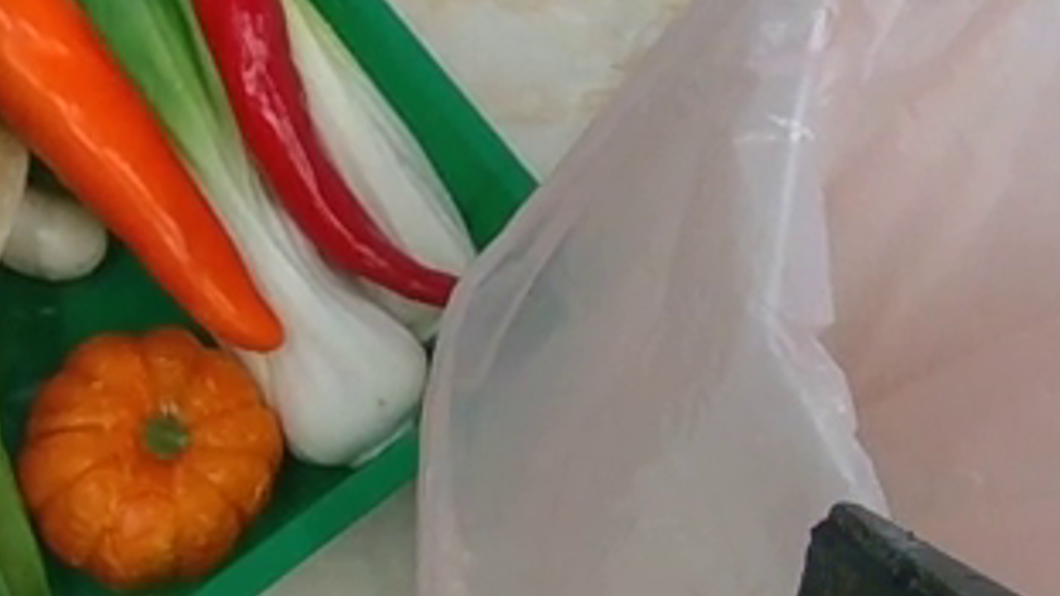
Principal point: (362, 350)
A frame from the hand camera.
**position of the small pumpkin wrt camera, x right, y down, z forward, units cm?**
(-6.1, 3.0, 43.0)

